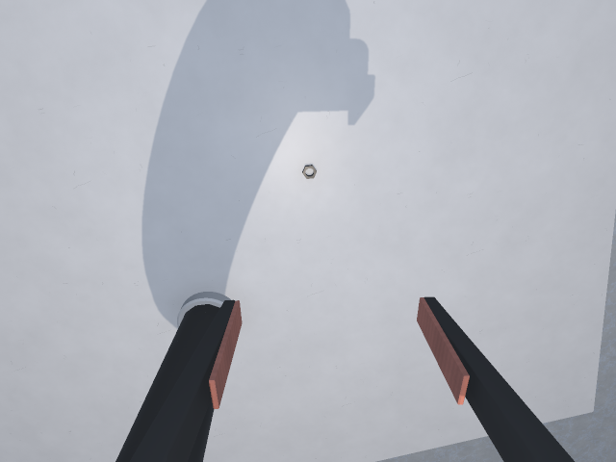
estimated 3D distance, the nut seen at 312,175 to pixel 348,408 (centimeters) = 44
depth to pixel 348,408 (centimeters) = 60
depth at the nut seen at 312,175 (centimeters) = 42
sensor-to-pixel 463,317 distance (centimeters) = 53
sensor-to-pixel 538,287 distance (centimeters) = 52
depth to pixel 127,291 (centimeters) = 48
